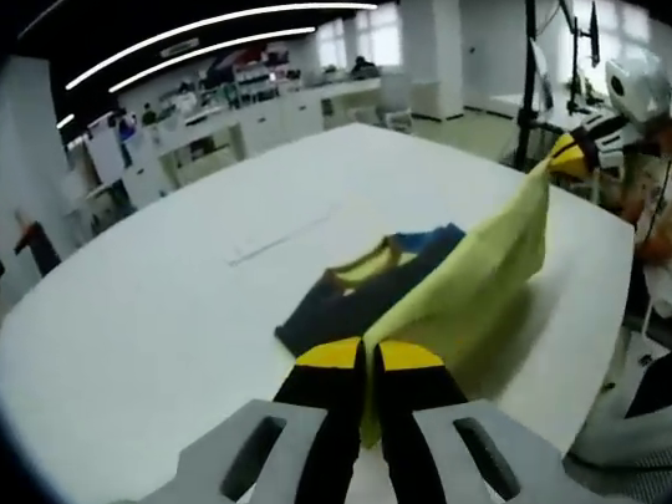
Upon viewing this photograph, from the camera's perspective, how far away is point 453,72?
3.290 m

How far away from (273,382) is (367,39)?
596.8 cm

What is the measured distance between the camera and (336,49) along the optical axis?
4.742 meters

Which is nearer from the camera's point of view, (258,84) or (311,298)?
(311,298)

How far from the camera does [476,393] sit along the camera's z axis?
0.232 meters

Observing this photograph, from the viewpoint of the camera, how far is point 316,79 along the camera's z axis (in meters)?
4.595

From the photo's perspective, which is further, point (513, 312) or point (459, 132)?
point (459, 132)

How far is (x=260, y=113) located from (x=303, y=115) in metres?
0.414

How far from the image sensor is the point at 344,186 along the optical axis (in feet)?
2.119

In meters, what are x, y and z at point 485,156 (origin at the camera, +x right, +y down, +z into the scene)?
(1.597, -1.014, 2.372)

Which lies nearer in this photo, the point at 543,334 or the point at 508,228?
the point at 508,228

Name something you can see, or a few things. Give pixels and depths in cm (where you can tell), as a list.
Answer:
- big white desk (143, 309)
- yellow cloth (473, 290)
- folded garment (361, 290): 37.4 cm

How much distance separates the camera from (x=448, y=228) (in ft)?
1.443

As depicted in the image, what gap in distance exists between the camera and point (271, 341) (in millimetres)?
341

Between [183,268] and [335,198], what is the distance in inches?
14.92

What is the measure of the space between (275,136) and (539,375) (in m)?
2.432

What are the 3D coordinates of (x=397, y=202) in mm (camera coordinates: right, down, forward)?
(132, -107, 552)

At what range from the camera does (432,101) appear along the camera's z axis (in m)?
3.454
